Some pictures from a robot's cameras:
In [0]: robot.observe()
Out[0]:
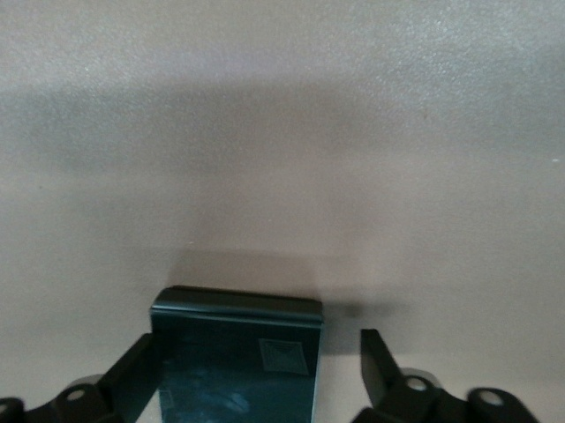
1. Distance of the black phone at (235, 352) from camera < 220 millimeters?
Yep
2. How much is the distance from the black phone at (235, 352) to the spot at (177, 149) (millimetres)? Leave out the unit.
85
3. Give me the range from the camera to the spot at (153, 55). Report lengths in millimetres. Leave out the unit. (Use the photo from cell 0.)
123
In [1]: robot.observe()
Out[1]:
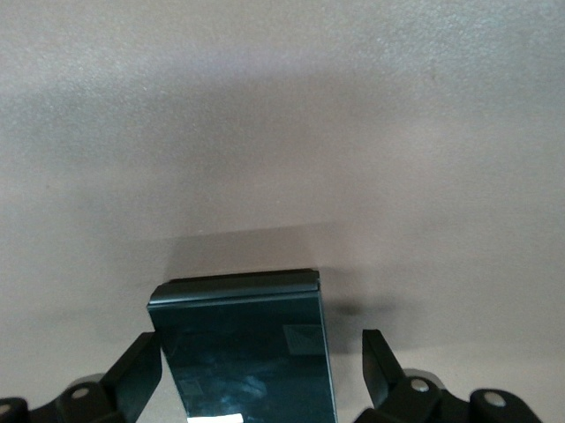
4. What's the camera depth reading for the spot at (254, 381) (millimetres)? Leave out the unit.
144
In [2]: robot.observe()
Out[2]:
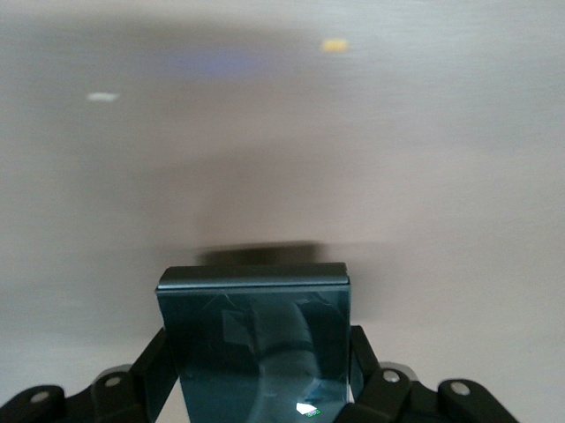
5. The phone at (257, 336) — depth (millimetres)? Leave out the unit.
136
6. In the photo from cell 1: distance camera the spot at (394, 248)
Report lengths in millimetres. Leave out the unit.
139
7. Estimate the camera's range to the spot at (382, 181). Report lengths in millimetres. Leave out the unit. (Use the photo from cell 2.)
146
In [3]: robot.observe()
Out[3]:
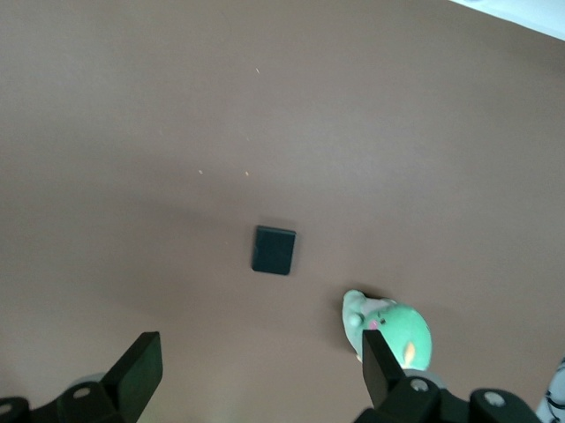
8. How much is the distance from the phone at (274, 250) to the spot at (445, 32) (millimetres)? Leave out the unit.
487
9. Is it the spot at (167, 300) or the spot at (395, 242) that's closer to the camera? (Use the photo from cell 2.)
spot at (167, 300)
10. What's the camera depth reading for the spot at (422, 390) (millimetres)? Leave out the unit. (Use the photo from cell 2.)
107
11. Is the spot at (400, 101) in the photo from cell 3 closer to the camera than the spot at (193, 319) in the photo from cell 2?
Nope
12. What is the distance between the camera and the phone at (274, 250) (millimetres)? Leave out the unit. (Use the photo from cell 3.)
634
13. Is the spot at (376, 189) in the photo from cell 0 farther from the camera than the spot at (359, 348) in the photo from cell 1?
Nope
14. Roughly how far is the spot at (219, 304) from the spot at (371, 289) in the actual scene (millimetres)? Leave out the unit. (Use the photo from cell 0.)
65
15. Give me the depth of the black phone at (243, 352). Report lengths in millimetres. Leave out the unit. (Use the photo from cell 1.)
140
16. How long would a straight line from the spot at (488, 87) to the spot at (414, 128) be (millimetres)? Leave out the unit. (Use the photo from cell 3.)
147
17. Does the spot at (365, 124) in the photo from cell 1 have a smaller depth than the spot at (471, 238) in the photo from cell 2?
Yep
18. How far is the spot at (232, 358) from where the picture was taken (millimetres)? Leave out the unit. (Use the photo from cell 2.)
141
